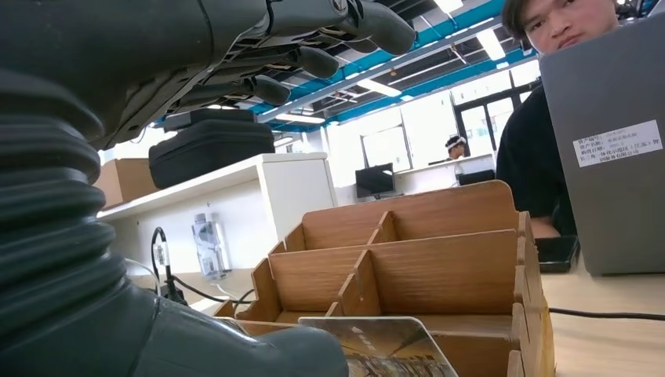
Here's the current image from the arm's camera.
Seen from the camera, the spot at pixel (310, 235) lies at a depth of 34 centimetres.
